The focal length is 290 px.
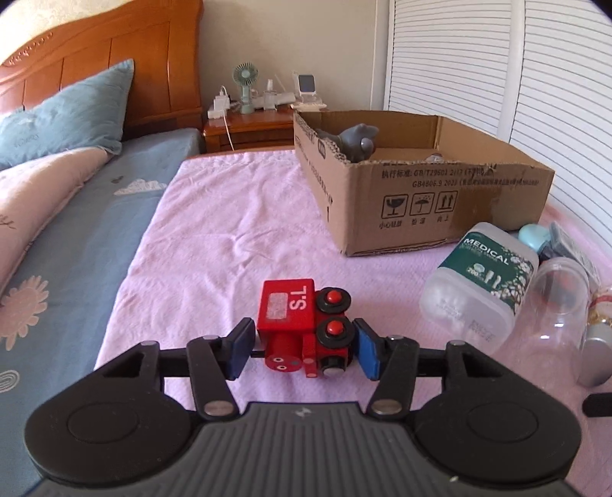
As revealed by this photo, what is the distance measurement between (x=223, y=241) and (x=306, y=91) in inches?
37.14

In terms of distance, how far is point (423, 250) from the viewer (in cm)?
22.7

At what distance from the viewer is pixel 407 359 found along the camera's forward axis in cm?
8.1

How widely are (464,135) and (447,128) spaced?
43 millimetres

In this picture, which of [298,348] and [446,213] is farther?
[446,213]

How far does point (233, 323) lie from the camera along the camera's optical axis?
0.562 feet

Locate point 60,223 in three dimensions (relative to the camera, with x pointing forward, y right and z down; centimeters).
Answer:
(42.5, -49.6, -6.8)

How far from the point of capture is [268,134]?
860 mm

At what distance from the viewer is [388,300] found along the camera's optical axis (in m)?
0.186

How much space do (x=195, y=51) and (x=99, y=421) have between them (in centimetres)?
114.0

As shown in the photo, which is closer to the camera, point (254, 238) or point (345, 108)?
point (254, 238)

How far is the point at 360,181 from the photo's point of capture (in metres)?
0.177

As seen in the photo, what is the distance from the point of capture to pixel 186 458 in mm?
41

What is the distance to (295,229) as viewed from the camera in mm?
249

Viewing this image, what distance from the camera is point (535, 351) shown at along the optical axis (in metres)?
0.139

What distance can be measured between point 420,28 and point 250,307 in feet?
3.902

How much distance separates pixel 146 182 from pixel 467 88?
93.9 centimetres

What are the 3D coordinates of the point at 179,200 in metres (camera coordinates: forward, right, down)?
(0.300, -0.141, -0.064)

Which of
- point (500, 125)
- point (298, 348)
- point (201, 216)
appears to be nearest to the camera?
point (298, 348)

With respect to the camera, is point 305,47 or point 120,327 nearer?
point 120,327

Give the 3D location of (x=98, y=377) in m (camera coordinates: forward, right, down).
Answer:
(0.060, -0.058, 0.034)

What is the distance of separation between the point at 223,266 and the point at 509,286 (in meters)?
0.197

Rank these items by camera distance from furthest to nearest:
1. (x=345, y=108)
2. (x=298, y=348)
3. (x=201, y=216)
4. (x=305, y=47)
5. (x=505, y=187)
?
(x=345, y=108) → (x=305, y=47) → (x=201, y=216) → (x=505, y=187) → (x=298, y=348)
